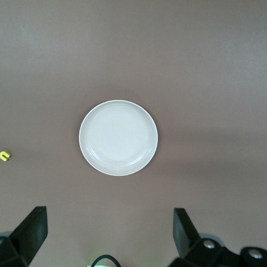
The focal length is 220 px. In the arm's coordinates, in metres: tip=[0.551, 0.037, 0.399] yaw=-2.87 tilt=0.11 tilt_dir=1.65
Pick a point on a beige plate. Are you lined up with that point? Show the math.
Beige plate: pixel (118, 138)
Where the gripper would land: (123, 123)
Error right in the image ≈ -0.014 m
Error up in the image ≈ -0.040 m
Image right, in the arm's axes = (cos(yaw), sin(yaw)) = (cos(-2.87), sin(-2.87)) = (-0.963, -0.268)
Image up, in the arm's axes = (-sin(yaw), cos(yaw)) = (0.268, -0.963)
Move = error right × image right + error up × image up = -0.014 × (-0.963, -0.268) + (-0.040) × (0.268, -0.963) = (0.003, 0.042) m
Target = tip + move = (0.551, 0.037) + (0.003, 0.042) = (0.554, 0.079) m
Distance to move = √(0.003² + 0.042²) = 0.042 m
Lined up (within 0.02 m)? 0.042 ≥ 0.02, so no
